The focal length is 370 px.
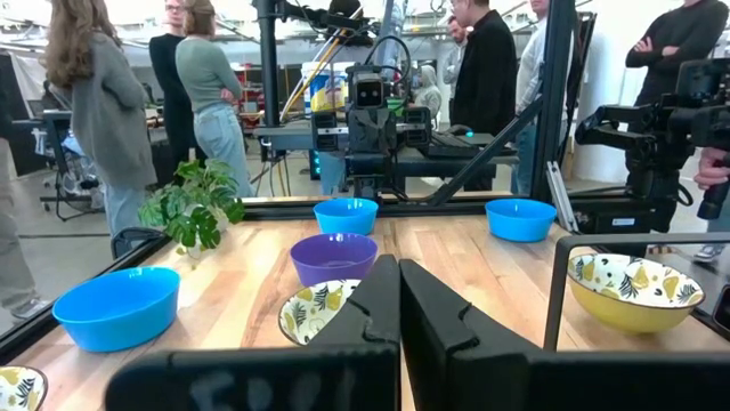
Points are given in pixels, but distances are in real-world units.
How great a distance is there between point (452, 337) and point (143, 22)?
373.9 centimetres

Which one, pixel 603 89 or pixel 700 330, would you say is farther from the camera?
pixel 603 89

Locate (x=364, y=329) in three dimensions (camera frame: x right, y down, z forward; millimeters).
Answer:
(-1, 21, 64)

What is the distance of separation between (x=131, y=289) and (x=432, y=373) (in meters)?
0.439

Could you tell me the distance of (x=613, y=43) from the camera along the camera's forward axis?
3.214 m

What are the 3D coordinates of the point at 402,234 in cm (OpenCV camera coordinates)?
(5.2, 4.0, 57.2)

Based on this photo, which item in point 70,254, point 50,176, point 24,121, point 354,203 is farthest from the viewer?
point 50,176

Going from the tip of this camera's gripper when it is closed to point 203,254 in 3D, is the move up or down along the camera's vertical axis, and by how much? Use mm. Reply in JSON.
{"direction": "down", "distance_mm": 45}

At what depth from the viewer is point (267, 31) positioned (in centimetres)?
106.8

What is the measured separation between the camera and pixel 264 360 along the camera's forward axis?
1.40 inches

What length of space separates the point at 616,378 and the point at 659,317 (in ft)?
1.269

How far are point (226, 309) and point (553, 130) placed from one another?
22.87 inches

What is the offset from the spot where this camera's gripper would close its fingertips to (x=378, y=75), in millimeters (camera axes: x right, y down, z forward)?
(5, -220, 450)

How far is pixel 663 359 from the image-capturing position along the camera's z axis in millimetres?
35

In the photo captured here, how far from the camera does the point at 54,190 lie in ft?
11.204

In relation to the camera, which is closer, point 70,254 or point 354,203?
point 354,203

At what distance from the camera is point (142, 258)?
1.726 ft

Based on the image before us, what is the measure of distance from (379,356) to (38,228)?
11.705 ft

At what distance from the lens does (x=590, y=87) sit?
11.333ft

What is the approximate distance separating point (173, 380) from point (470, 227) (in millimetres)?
585

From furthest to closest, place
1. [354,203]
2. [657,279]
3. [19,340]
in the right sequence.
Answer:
[354,203]
[657,279]
[19,340]

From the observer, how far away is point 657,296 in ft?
1.231

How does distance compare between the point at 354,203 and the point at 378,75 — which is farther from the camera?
the point at 354,203

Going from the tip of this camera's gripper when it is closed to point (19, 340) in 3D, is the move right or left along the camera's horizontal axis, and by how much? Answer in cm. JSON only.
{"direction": "left", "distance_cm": 33.8}

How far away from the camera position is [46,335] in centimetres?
35.4

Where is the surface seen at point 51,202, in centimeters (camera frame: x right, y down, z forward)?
(-274.5, -5.5, 317.0)

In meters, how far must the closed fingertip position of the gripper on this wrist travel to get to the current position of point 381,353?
0.073
